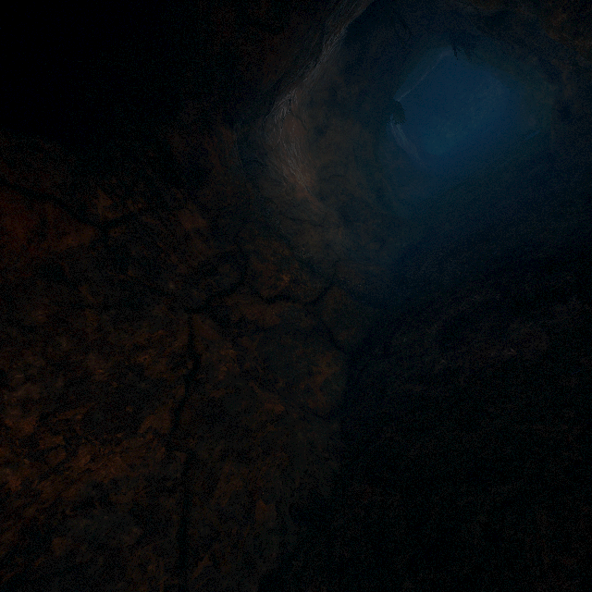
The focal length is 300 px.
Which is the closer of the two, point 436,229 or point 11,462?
point 11,462

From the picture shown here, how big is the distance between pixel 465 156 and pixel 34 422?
62.2 ft

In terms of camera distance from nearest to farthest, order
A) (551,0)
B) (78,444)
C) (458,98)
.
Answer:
(78,444) → (551,0) → (458,98)

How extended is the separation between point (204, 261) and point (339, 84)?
665 cm

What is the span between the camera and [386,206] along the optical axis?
11.7m

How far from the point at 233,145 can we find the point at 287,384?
14.3ft

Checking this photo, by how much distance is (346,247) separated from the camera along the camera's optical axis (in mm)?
7637

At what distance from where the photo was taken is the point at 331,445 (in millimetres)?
3559

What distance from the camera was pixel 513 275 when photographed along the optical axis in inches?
158

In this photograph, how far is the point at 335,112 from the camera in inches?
328

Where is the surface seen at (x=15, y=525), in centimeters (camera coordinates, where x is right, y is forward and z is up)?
(-236, 248, -193)

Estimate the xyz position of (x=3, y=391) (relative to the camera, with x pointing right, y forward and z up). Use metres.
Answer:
(-2.58, 2.61, -0.84)

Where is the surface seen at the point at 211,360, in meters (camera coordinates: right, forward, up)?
(-1.09, 3.81, -0.83)

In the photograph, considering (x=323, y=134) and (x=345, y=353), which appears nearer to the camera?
(x=345, y=353)

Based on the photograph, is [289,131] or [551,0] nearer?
[551,0]

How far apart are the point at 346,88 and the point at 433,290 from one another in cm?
631

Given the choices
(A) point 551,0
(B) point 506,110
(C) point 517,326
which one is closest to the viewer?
(C) point 517,326

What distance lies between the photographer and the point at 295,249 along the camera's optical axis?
672 centimetres

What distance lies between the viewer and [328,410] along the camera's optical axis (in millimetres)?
4406

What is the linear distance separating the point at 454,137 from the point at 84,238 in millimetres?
26671

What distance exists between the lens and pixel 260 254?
528 centimetres

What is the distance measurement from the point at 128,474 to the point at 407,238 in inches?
326

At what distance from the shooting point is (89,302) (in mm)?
3266
